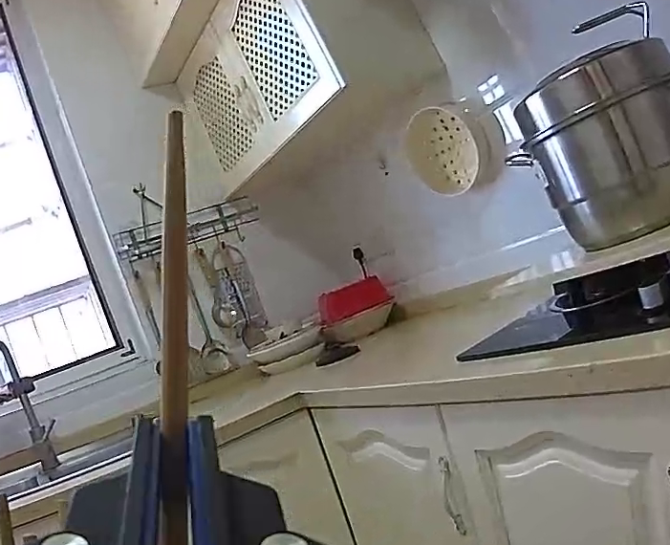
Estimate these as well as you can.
What is the depth value of the point at (213, 109)? Measure in centimeters. Return JSON.
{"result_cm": 171.7}

For this image, determine the depth of the point at (594, 220). Measure in centimeters. Return JSON.
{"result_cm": 82.1}

Can you measure the point at (403, 365) to the point at (443, 349)? Measure in centimeters. Return JSON.
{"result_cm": 8.2}

Of the point at (231, 281) and the point at (600, 162), which has the smaller depth? Return JSON.
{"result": "point at (600, 162)"}

distance the point at (594, 220) and the point at (231, 281)
Measure in centimeters. Return JSON.
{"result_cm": 126.9}

